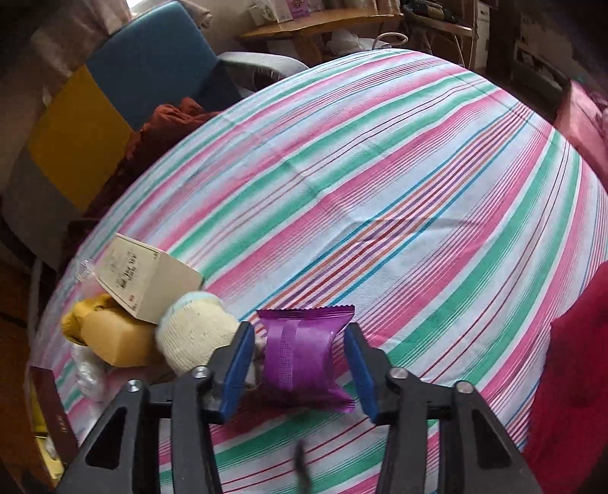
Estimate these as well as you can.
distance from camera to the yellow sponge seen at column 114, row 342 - 0.122 m.
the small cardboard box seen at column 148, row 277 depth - 0.137 m.
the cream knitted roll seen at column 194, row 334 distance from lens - 0.123 m.
